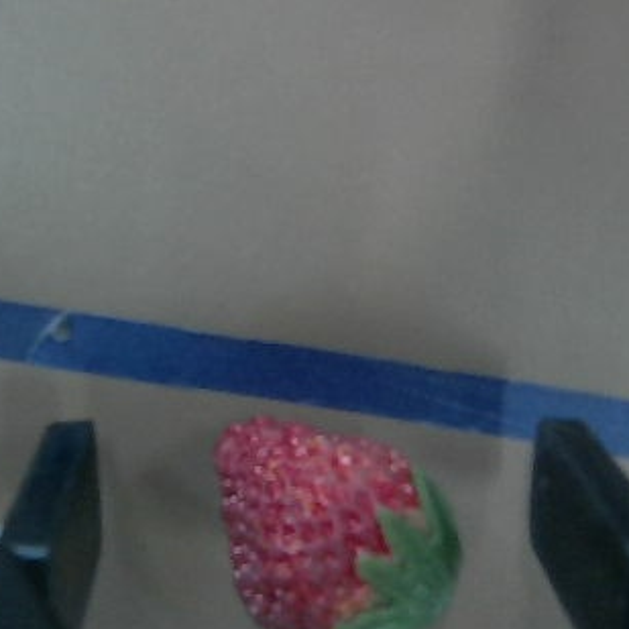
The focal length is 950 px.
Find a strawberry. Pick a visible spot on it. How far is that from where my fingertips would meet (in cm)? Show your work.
Where the fingertips would meet: pixel (315, 469), depth ≈ 15.9 cm
Strawberry: pixel (345, 546), depth ≈ 12.5 cm
Ahead = object depth - fingertip depth = 12.5 - 15.9 = -3.4 cm
Right of the fingertips ≈ 0.2 cm
Down from the fingertips ≈ 0.2 cm
Distance = sqrt(ahead^2 + right^2 + down^2) = sqrt((-3.4)^2 + 0.2^2 + 0.2^2) = 3.4 cm
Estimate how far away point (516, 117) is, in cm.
14.1
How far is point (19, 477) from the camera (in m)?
0.154
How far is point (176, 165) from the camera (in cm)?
14.2
